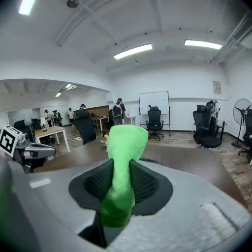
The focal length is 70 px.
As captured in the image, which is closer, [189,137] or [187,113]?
[189,137]

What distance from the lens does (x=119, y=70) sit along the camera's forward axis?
3.124 m

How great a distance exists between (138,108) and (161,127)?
4.864 ft

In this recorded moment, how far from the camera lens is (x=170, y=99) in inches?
107.71

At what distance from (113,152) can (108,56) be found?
3343 mm

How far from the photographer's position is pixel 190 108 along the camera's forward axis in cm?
248.3

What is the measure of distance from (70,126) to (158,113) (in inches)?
244.91

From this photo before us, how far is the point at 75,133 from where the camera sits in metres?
3.693

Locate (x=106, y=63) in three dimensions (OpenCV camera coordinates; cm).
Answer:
(-85.9, -278.3, 261.5)

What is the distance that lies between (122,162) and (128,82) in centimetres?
380.7

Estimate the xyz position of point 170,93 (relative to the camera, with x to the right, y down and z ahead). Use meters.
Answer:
(1.834, -1.299, 2.654)

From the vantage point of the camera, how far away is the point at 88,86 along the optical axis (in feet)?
7.863

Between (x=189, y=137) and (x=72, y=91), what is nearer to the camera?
(x=189, y=137)

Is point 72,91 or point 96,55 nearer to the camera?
point 96,55

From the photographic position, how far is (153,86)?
2859mm

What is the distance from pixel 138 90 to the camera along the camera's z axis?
3.173 metres

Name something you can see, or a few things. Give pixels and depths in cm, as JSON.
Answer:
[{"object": "cloth", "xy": [123, 167], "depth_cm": 9.4}]

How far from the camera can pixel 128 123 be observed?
12.445 ft
